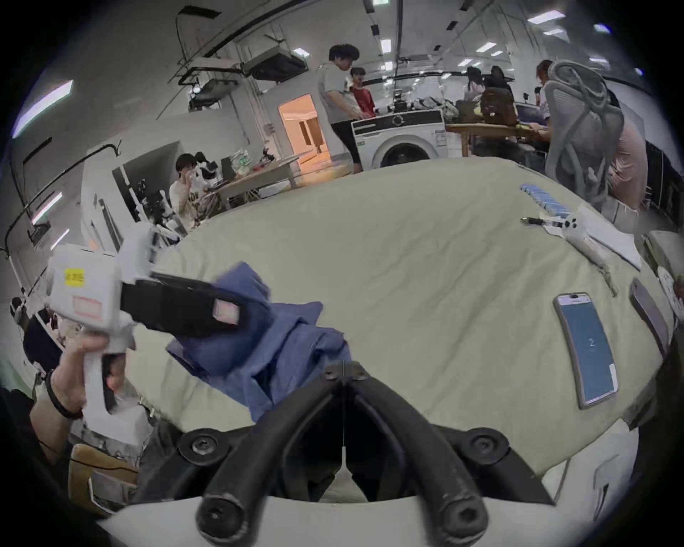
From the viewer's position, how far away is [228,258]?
528 millimetres

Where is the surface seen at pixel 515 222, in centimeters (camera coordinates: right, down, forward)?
(35.1, -10.3, 30.3)

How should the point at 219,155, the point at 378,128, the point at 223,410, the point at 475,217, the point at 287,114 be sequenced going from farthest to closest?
1. the point at 287,114
2. the point at 219,155
3. the point at 378,128
4. the point at 475,217
5. the point at 223,410

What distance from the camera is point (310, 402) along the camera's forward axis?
0.231ft

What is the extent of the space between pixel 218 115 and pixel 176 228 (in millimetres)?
4877

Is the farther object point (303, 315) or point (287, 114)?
point (287, 114)

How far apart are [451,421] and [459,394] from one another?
2.7 centimetres

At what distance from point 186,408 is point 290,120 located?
22.696 ft

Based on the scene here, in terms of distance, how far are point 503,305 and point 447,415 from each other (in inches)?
5.82

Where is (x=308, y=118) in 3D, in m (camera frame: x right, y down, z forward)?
(-1.005, -4.626, 4.843)

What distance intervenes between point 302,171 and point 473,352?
6.214m

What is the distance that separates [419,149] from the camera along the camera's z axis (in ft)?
3.530

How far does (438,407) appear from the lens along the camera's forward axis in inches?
5.74

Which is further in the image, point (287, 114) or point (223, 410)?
point (287, 114)

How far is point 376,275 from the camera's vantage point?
1.008ft

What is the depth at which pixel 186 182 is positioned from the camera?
4.418 feet

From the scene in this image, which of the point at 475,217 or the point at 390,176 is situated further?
the point at 390,176

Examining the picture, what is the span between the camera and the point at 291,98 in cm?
437.0

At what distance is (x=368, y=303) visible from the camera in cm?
27.0

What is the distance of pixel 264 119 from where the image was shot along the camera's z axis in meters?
4.615

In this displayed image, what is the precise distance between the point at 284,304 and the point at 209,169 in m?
4.024

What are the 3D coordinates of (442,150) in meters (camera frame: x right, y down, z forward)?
(0.639, -0.787, 1.034)

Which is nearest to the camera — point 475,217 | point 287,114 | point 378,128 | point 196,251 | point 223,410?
point 223,410
